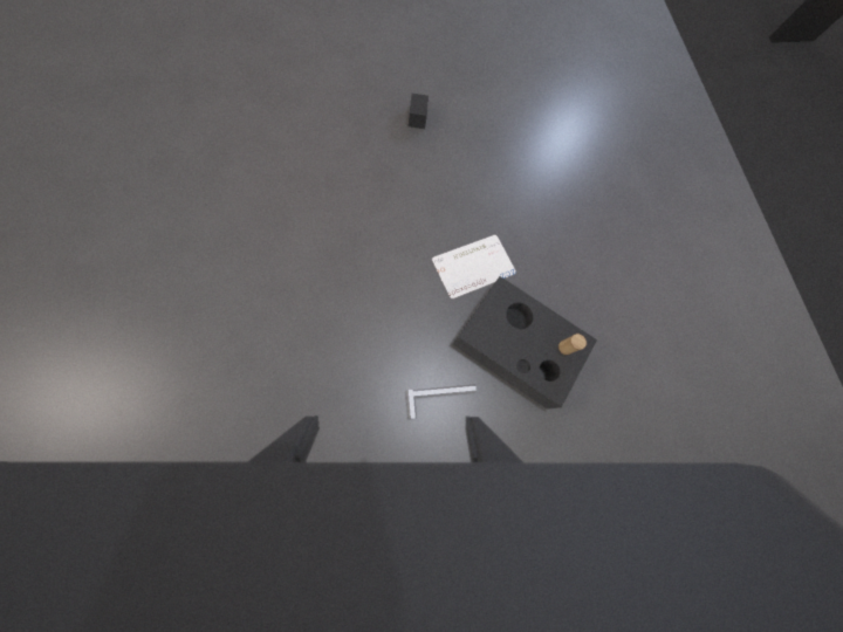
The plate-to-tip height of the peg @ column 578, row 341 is 2.7 centimeters.
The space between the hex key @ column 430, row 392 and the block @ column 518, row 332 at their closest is 2.3 centimeters.
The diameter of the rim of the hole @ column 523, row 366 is 1.5 centimeters.
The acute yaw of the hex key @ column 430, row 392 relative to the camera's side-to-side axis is 6°.
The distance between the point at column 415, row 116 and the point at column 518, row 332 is 29.9 centimeters.
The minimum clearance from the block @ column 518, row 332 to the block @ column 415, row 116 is 22.8 centimeters.
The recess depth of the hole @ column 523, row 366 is 0.5 centimeters.
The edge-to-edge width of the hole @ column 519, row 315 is 2.9 centimeters.
